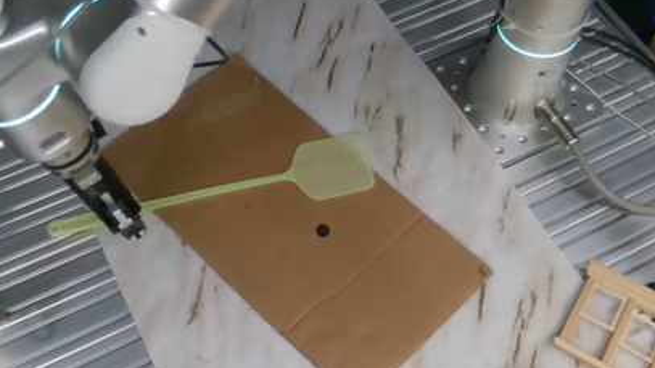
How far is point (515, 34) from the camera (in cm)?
106.2
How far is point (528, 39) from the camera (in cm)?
105.4
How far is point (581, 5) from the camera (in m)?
1.00
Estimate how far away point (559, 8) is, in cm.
99.5
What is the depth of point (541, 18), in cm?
101.5
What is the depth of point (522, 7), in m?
1.02
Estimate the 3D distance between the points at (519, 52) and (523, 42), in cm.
2.1
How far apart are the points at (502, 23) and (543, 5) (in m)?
0.09
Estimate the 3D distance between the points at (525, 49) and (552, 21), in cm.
6.5
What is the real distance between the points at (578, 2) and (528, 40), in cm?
9.0
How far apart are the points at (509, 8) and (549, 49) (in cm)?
8.3
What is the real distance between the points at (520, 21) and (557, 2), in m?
0.07
